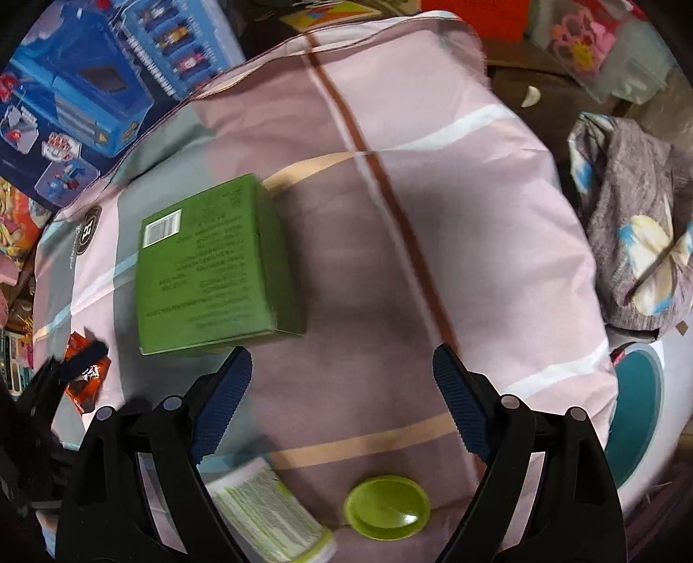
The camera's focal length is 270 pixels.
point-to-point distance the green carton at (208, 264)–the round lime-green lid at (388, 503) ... 18.8 cm
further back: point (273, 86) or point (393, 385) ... point (273, 86)
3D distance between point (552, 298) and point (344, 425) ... 16.2 cm
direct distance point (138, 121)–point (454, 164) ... 33.9 cm
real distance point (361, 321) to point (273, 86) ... 25.4 cm
